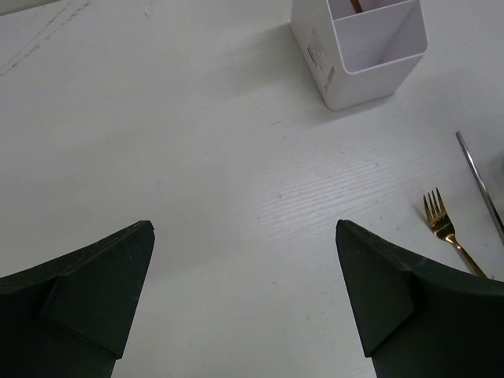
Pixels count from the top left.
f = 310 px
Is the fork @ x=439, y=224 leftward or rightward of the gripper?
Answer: right
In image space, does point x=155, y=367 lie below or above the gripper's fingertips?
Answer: below
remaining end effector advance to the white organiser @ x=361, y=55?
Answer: 26.2 centimeters
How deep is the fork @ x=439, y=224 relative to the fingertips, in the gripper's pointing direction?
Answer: 9.7 centimeters
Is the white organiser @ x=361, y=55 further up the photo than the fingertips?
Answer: yes
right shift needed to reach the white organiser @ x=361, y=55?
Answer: yes
